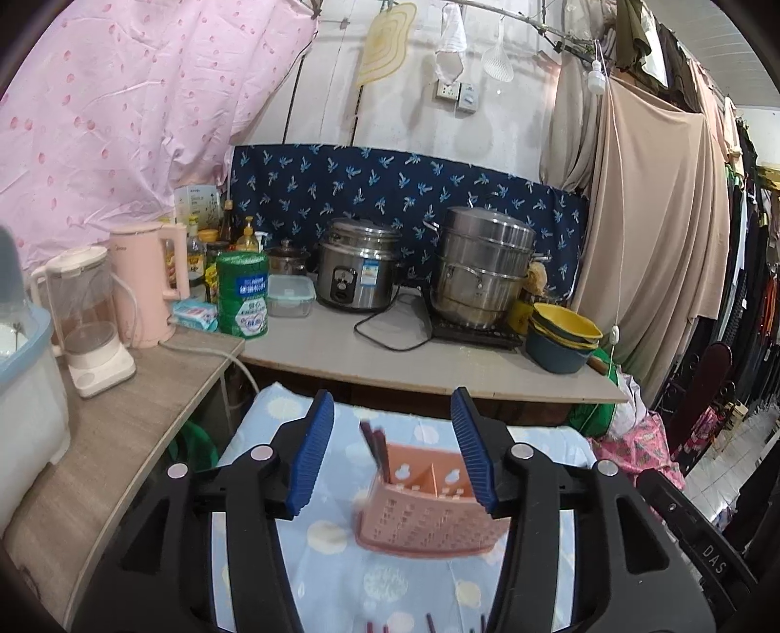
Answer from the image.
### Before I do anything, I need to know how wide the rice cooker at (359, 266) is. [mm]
233 mm

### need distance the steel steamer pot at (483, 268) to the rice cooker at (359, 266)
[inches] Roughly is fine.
13 in

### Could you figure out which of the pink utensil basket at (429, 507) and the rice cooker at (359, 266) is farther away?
the rice cooker

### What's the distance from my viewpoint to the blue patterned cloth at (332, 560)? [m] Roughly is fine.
0.26 m

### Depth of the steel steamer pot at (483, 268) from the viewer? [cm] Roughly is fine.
75 cm

